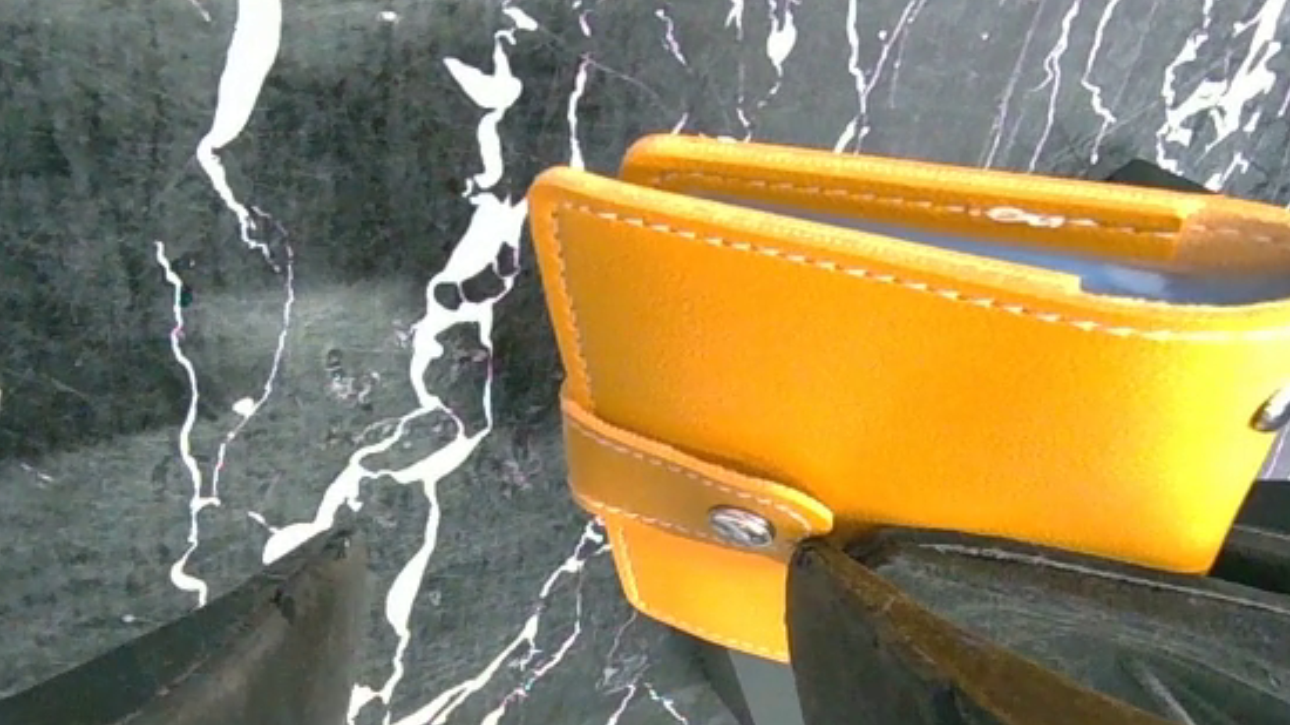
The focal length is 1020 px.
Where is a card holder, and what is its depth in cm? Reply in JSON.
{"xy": [885, 341], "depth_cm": 10.7}
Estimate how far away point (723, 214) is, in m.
0.106
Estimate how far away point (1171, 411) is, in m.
0.096
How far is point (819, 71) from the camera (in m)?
0.186
